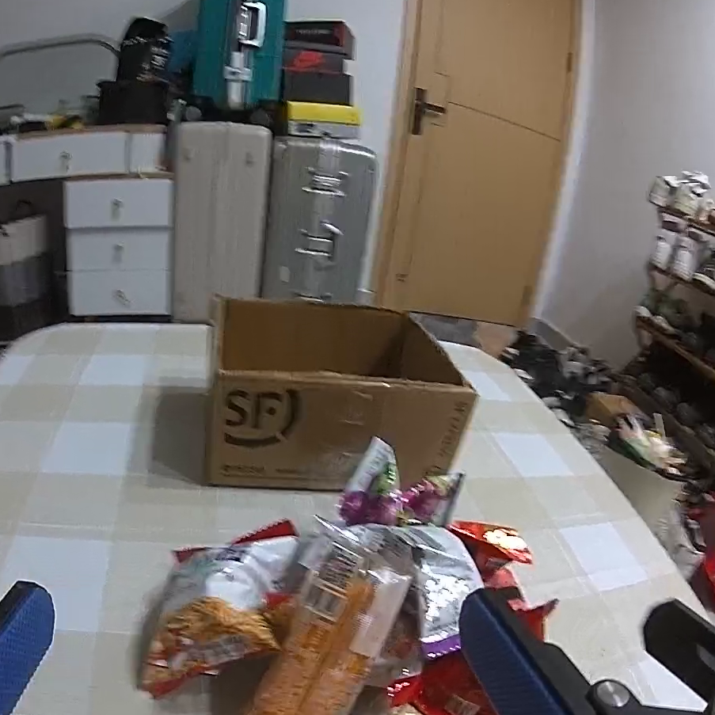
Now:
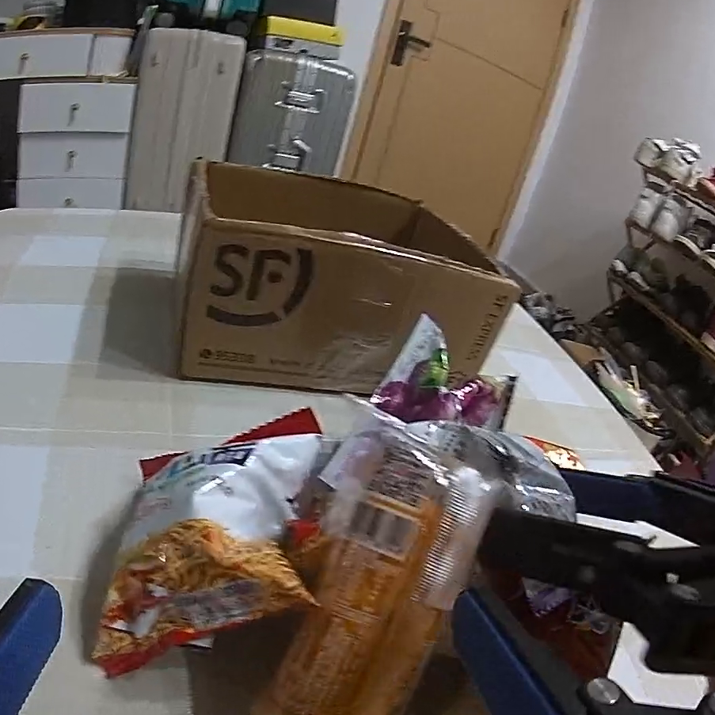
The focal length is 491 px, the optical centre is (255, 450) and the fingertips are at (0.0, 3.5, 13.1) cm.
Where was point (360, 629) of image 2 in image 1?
[306, 661]
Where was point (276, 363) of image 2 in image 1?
[281, 472]
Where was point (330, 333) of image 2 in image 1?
[320, 448]
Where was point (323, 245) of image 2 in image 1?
[305, 384]
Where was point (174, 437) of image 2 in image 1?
[203, 533]
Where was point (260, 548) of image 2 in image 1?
[248, 614]
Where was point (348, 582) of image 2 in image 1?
[301, 632]
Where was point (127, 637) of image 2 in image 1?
[165, 670]
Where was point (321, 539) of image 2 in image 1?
[290, 606]
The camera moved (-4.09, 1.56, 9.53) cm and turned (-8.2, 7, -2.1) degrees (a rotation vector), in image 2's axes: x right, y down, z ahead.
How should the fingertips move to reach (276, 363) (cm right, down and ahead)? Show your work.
Match in image 1: (281, 472)
Lens distortion: small
Corrected for the turn = (281, 472) rotated by (8.2, -7, 2.1) degrees = (221, 401)
Disparity in x = 221 - 276 = -55 px
Pixels from centre = 221 - 255 = -34 px
Depth = (focal length × move right - pixels from centre × move ahead) / disparity = (491 × (-4.09) - (-34) × 9.53) / (-55) = (-2008.19 - (-324.02)) / (-55) = -1684.17 / (-55) = 30.6 cm
Right of the camera = (x - centre x) × depth / focal length = (276 - 255) × 30.6 / 491 = 1.3 cm
Down from the camera = (y - centre y) × depth / focal length = (363 - 450) × 30.6 / 491 = -5.4 cm
Offset = (right, down, depth) - fingertips = (1.3, -5.4, 30.6) - (0.0, 3.5, 13.1) = (1.3, -8.9, 17.5) cm
If I closed now, would that point be between the fingertips? no
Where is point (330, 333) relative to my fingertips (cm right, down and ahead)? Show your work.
Match in image 1: (320, 448)
Lens distortion: small
Corrected for the turn = (320, 448) rotated by (8.2, -7, 2.1) degrees = (261, 379)
Disparity in x = 261 - 330 = -69 px
Pixels from centre = 261 - 255 = 6 px
Depth = (focal length × move right - pixels from centre × move ahead) / disparity = (491 × (-4.09) - 6 × 9.53) / (-69) = (-2008.19 - 57.18) / (-69) = -2065.37 / (-69) = 29.9 cm
Right of the camera ≈ 4.7 cm
Down from the camera ≈ -7.4 cm
Offset = (right, down, depth) - fingertips = (4.7, -7.4, 29.9) - (0.0, 3.5, 13.1) = (4.7, -10.9, 16.8) cm
If I closed now, would that point be between the fingertips? no
